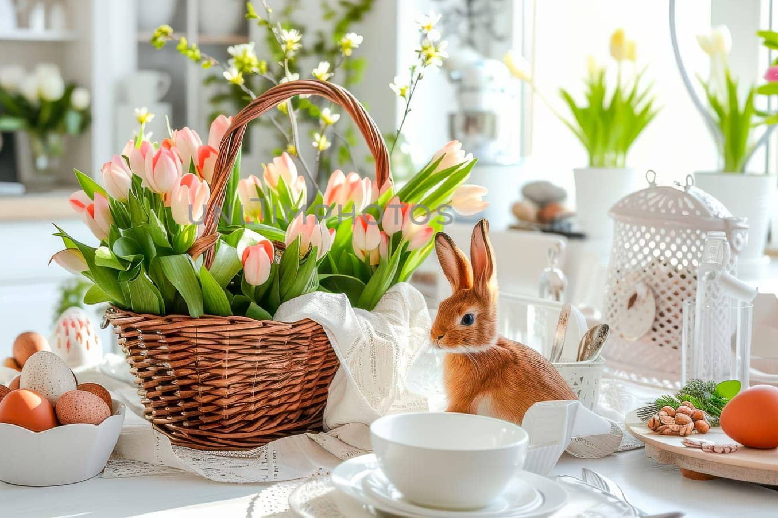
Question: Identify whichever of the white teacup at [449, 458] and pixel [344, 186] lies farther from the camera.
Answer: pixel [344, 186]

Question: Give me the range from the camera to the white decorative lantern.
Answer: That's 1.40 m.

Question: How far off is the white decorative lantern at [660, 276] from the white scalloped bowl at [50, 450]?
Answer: Roughly 0.66 m in a straight line.

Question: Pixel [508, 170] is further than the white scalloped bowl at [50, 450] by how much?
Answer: About 1.62 m.

